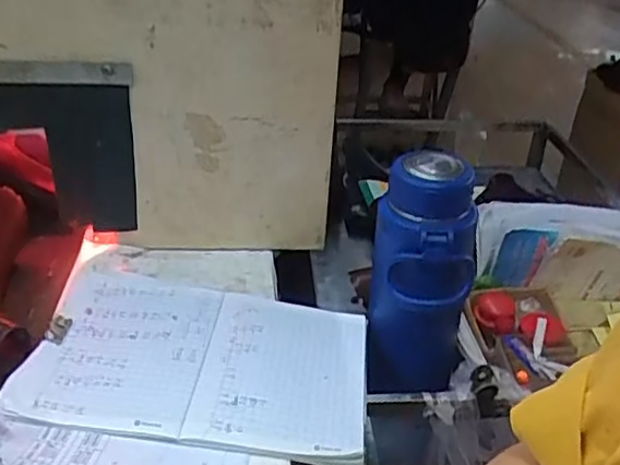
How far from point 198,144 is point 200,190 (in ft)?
0.181

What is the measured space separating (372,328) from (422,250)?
0.143 m

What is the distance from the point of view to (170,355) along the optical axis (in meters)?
0.649

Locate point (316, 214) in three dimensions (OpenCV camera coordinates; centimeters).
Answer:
(0.7, -2.2, 81.5)

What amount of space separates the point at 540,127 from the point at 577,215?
0.462 m

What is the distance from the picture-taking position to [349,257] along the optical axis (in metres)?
1.050

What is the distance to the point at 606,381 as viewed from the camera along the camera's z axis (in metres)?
0.358

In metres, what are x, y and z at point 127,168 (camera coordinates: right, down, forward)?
(-0.215, -0.075, 0.790)

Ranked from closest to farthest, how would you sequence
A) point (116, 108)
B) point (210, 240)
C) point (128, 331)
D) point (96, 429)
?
point (96, 429) → point (128, 331) → point (116, 108) → point (210, 240)

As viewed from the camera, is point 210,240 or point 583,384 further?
point 210,240

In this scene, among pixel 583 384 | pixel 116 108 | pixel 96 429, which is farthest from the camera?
pixel 116 108

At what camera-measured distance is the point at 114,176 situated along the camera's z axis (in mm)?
799

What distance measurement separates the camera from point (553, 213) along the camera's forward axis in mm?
848

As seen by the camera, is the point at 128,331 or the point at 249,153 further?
the point at 249,153

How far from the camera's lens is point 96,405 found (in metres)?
0.587

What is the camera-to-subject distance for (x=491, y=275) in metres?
0.814

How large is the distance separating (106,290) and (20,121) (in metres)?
0.205

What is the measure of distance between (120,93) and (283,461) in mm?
420

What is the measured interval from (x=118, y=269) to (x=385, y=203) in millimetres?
320

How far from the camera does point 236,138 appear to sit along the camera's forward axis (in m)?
0.741

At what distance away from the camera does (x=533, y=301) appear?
805 millimetres

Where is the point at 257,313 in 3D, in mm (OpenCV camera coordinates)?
(-56, 86, 711)

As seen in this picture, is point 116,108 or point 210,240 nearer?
point 116,108
